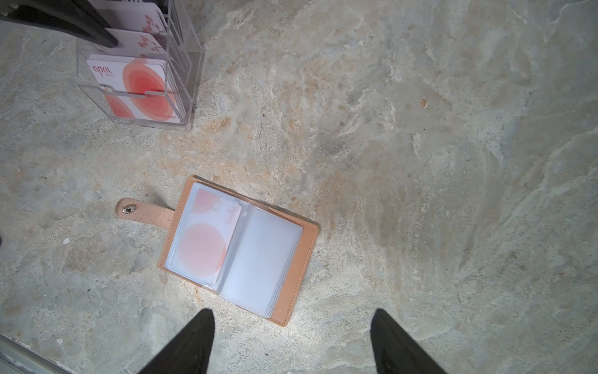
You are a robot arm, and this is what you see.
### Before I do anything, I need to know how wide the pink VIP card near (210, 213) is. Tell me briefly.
Roughly 0.064 m.

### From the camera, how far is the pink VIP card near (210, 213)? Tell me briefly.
I'd say 0.240 m.

